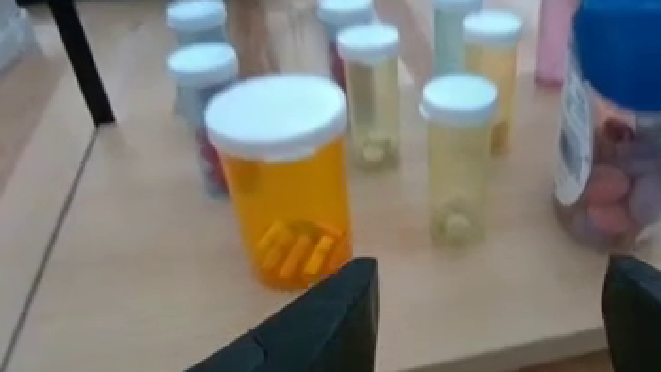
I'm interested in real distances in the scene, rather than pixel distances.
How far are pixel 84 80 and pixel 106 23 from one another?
1.000 feet

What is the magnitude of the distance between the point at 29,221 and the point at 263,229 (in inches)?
7.98

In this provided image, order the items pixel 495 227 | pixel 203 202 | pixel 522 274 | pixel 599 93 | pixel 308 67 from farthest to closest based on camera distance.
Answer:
1. pixel 308 67
2. pixel 203 202
3. pixel 495 227
4. pixel 522 274
5. pixel 599 93

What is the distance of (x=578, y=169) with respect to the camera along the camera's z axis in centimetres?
21.6

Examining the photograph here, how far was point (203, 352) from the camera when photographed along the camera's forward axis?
214 mm

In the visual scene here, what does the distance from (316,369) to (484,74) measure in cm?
22.8

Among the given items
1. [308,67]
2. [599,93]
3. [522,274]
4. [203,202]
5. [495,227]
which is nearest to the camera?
[599,93]

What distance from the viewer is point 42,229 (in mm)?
360

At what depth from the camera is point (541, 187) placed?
10.46 inches

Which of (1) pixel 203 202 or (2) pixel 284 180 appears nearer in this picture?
(2) pixel 284 180

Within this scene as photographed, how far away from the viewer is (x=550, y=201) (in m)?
0.257

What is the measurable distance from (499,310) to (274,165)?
92 mm

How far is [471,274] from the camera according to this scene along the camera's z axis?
227 mm

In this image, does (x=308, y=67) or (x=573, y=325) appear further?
(x=308, y=67)

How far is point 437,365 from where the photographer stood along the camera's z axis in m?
0.198

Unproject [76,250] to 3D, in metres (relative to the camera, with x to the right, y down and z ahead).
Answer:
(-0.100, 0.026, 0.267)

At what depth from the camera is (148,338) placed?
222 millimetres

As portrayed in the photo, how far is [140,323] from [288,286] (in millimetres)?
51

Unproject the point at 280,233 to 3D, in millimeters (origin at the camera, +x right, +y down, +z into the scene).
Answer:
(-16, 16, 218)

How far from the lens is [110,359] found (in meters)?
0.217

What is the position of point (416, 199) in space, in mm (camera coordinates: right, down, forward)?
(38, 6, 270)

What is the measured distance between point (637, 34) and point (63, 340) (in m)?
0.218

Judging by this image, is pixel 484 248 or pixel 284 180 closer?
pixel 284 180
